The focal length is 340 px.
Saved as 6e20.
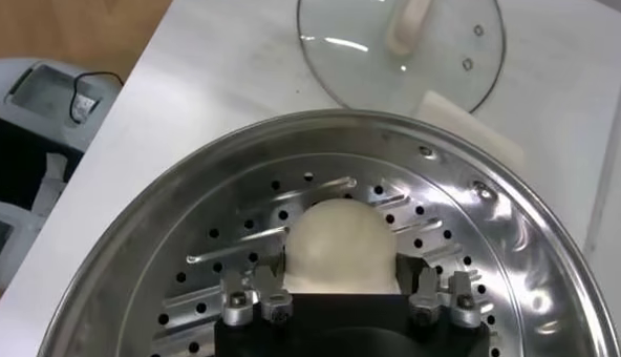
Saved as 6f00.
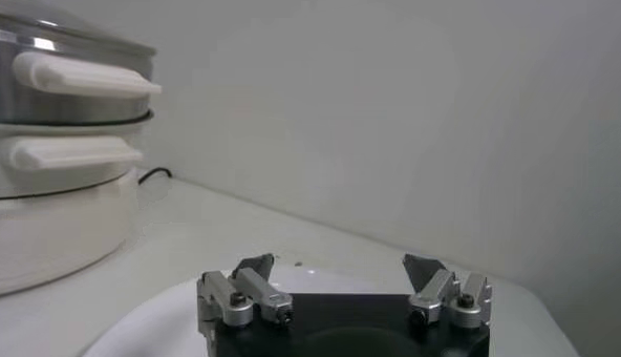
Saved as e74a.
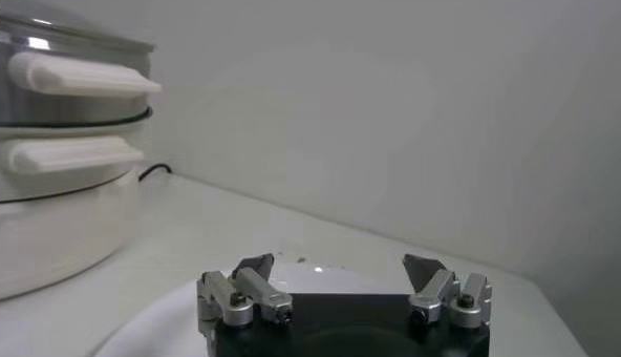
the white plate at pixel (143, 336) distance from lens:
0.257 m.
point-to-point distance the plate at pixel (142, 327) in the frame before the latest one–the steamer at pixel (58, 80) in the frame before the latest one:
0.185 m.
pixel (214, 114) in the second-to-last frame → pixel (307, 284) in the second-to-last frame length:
0.366 m.
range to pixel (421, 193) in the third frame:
0.536 m.
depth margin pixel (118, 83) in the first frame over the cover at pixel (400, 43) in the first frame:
0.560 m.
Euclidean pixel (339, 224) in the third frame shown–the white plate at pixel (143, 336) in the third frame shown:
0.368 m.
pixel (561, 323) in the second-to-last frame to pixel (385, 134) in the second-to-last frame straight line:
0.402 m.
